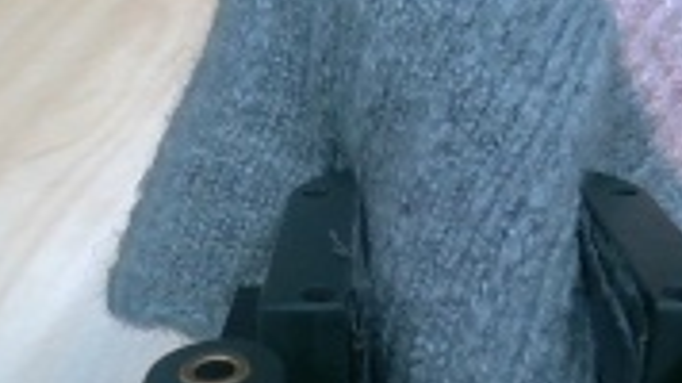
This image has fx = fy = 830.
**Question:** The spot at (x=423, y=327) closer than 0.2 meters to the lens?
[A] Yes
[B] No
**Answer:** [A] Yes

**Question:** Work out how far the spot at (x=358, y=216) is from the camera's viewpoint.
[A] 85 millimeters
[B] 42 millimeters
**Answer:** [A] 85 millimeters

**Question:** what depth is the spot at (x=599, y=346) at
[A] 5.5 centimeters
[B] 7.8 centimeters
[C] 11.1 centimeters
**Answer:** [B] 7.8 centimeters

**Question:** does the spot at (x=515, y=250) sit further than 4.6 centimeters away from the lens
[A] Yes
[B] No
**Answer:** [A] Yes

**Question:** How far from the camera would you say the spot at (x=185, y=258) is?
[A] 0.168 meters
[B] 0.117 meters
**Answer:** [B] 0.117 meters

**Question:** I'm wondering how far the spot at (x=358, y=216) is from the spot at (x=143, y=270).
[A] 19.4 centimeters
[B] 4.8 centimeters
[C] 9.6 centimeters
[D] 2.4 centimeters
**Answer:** [B] 4.8 centimeters

